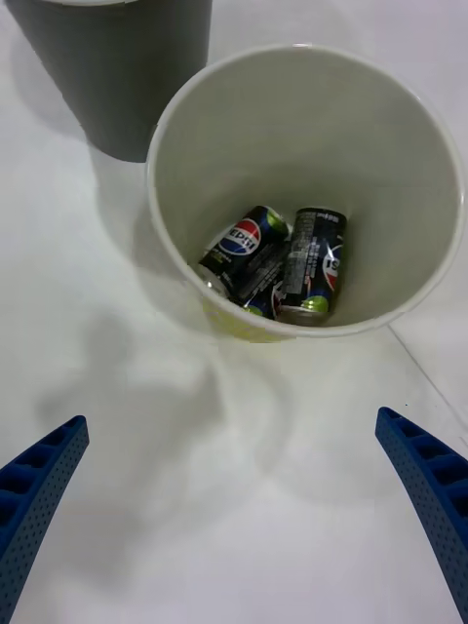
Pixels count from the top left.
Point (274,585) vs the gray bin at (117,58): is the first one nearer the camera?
Nope.
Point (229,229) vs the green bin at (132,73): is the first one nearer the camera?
Nope.
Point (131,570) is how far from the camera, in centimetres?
It's 38.4 centimetres away.
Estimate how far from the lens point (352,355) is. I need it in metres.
I'd say 0.453 metres.
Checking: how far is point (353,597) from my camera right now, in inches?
About 15.8 inches from the camera.
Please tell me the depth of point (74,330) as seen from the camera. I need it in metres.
0.435 metres, roughly.
